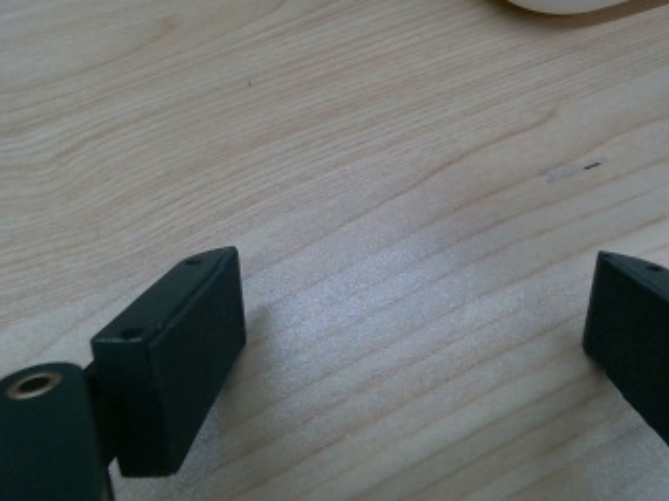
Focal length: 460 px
How far away from the viewer does the surface at x=97, y=120 sit? Tell me briefly. Estimated at 0.140 m.
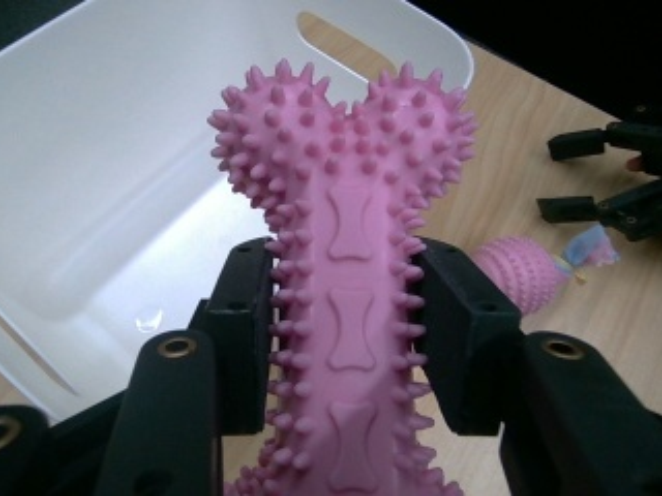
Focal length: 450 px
How far away from the viewer does the surface at x=356, y=153 sit? Tell me briefly. Estimated at 0.095 m.
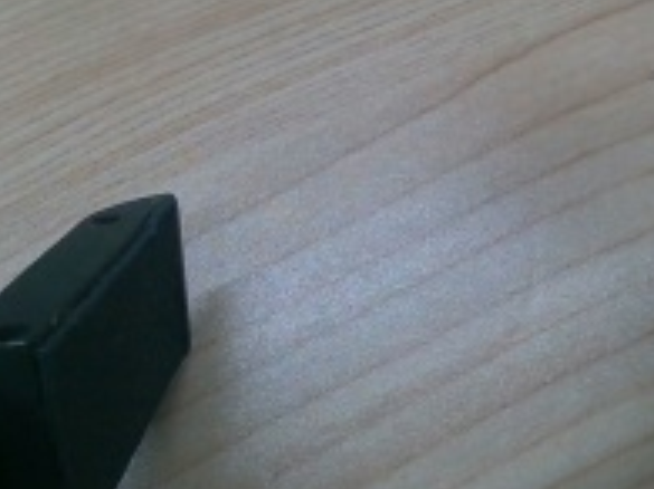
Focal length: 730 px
How far away from the viewer does the surface at x=55, y=25 sit? Tell me briefly. Estimated at 0.133 m.
